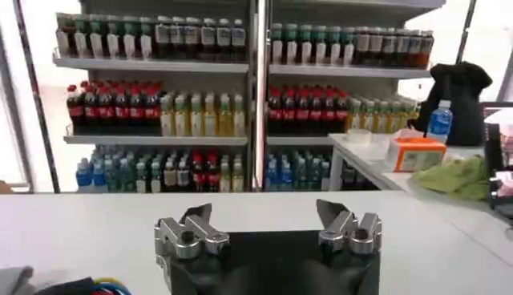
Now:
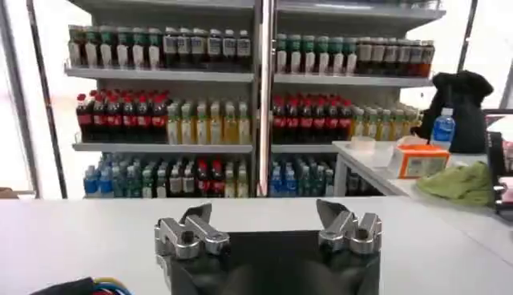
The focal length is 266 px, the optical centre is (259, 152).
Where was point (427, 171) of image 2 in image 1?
[423, 164]
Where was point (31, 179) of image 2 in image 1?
[24, 170]
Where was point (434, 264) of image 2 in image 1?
[428, 261]
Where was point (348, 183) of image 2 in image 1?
[343, 175]
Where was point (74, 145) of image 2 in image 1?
[65, 137]
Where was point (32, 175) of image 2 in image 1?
[24, 166]
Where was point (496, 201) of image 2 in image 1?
[492, 196]
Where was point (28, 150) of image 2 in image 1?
[20, 142]
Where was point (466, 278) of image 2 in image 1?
[459, 276]
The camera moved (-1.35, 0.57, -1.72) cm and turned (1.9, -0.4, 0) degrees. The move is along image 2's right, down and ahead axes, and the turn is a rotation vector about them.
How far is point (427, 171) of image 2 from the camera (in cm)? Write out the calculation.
Match in image 1: (423, 164)
Lens distortion: small
With the camera's turn undone = (423, 164) rotated by (-1.9, 0.4, 0) degrees = (426, 173)
Disparity in y = 173 - 171 = 2 px, too small to triangulate
Depth by eye ≈ 82.1 cm
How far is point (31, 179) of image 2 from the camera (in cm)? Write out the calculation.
Match in image 1: (24, 170)
Lens distortion: small
With the camera's turn undone = (24, 170) rotated by (-1.9, 0.4, 0) degrees = (27, 179)
Disparity in x = 27 - 31 = -4 px, too small to triangulate
Depth by eye ≈ 192.2 cm
